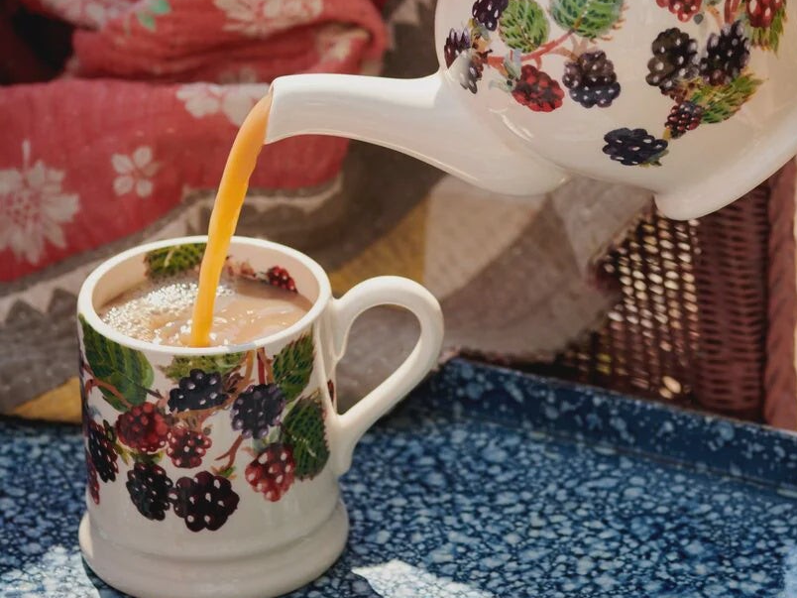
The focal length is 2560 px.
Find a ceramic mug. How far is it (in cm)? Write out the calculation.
Location: (227, 432)
Edges: (127, 592), (324, 273)
Size in the image = sqrt((324 - 127)**2 + (592 - 273)**2) = 375 px
True size ~ 12.4 cm
Depth = focal length * true size / size in the image = 2560 * 12.4 / 375 = 84.7 cm
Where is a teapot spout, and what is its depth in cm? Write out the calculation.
Location: (405, 127)
Edges: (272, 87), (566, 176)
Size in the image = sqrt((566 - 272)**2 + (176 - 87)**2) = 307 px
True size ~ 10.0 cm
Depth = focal length * true size / size in the image = 2560 * 10.0 / 307 = 83.4 cm
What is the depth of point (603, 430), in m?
0.971
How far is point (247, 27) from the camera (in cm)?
101.9
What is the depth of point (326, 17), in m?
1.018
